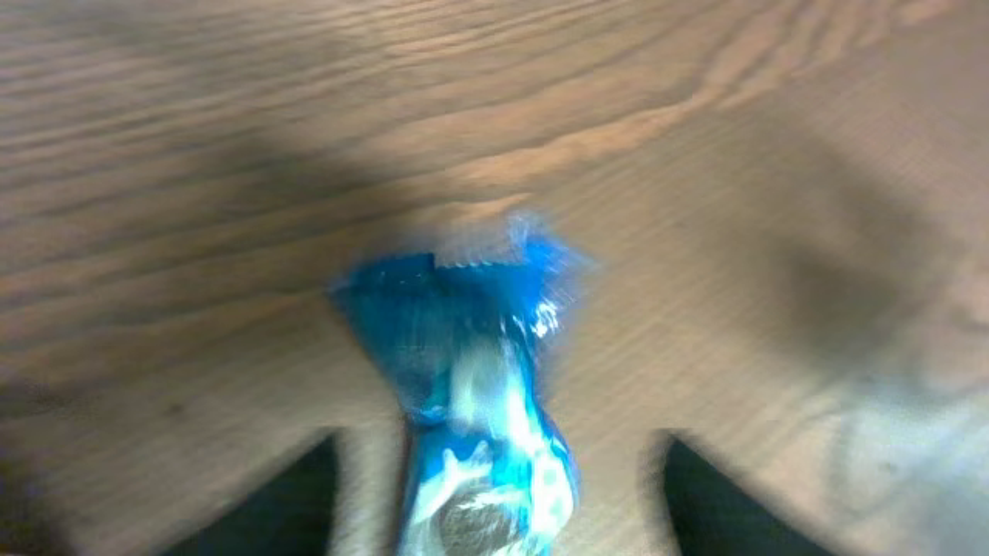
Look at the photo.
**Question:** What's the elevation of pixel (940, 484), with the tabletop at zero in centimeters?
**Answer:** 0.0

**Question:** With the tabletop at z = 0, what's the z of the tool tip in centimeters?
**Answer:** 10.7

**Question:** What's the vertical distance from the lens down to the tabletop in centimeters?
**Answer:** 20.2

